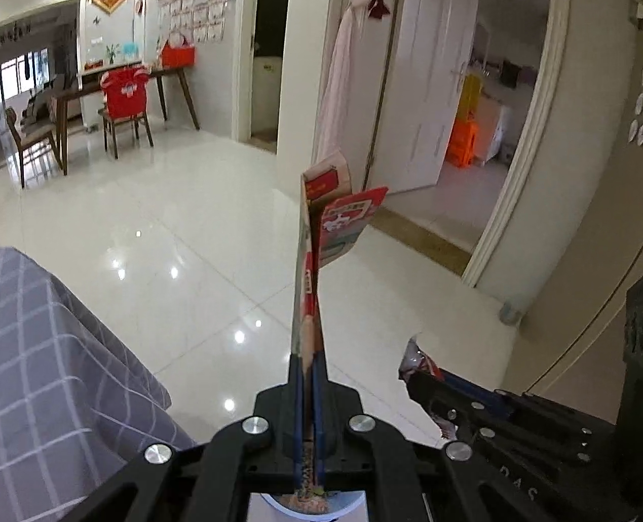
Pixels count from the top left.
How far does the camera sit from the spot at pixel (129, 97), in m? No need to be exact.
1.93 meters

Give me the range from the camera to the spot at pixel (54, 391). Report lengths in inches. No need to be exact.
5 inches

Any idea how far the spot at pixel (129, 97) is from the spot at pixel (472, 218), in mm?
2765 millimeters

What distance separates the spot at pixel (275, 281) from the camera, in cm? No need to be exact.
121 centimeters

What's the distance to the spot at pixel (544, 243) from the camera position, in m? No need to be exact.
1.05 meters

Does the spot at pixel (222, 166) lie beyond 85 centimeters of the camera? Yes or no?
yes

